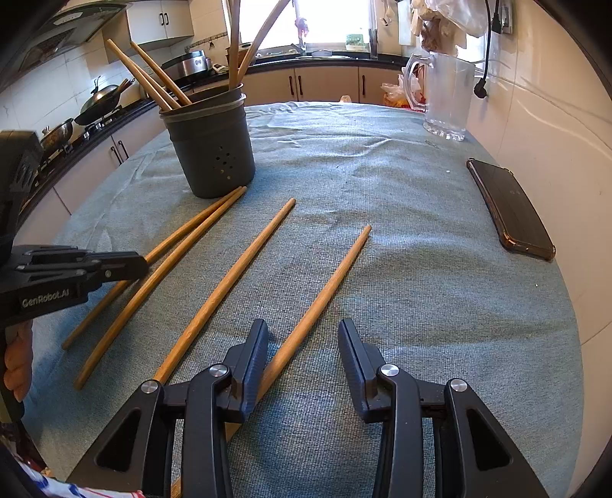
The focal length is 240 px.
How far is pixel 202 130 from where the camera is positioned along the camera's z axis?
0.521 feet

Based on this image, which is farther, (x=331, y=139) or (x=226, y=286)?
(x=331, y=139)

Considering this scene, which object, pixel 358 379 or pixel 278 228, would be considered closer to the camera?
pixel 358 379

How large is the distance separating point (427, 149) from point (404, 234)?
18.8 cm

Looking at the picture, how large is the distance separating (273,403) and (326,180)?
194 millimetres

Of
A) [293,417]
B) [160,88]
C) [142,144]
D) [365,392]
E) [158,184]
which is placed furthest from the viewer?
[142,144]

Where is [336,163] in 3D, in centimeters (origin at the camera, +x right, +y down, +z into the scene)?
(3.7, -11.0, 23.9)

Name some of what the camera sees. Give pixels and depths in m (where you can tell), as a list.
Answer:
- dark phone (509, 207)
- grey-green cloth (421, 268): 0.146 m
- clear glass pitcher (446, 96)

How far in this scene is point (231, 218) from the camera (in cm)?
19.4

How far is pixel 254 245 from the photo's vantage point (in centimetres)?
16.5

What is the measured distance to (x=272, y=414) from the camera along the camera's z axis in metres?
0.100

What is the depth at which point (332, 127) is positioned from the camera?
0.308 m

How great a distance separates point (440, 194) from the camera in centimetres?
19.6

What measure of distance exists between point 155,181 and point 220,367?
300 mm

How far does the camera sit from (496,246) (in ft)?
0.496

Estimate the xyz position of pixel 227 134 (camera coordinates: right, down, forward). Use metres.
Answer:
(-0.065, -0.113, 0.175)

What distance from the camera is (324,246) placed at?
166 mm

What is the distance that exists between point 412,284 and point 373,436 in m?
0.095
